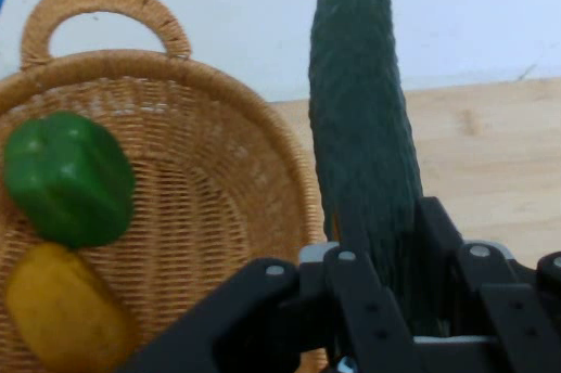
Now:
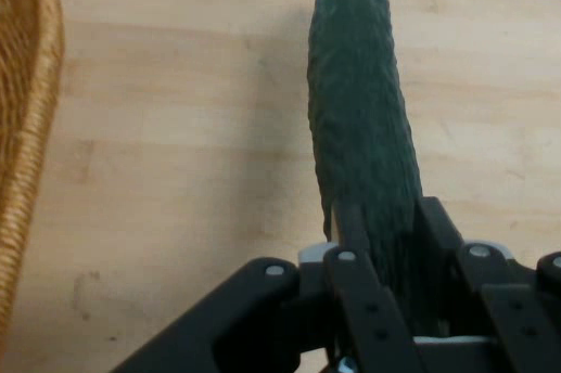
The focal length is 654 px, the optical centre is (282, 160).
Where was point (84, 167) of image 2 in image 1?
hidden
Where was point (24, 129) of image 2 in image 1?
hidden
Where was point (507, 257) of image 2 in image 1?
on the gripper
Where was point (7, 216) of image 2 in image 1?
hidden
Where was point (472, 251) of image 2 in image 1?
on the gripper
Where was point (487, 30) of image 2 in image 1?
out of view
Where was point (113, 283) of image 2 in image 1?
hidden
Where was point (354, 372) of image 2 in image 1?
on the gripper
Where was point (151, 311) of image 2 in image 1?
hidden
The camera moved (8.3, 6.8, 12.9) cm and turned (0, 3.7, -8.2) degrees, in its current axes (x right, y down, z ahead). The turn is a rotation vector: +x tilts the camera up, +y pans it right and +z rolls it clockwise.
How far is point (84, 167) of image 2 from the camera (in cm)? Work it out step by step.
Same point in image 1: hidden, so can't triangulate
Estimated depth ≈ 32.3 cm
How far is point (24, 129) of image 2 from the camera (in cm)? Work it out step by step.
Same point in image 1: hidden, so can't triangulate
Estimated depth ≈ 24.9 cm
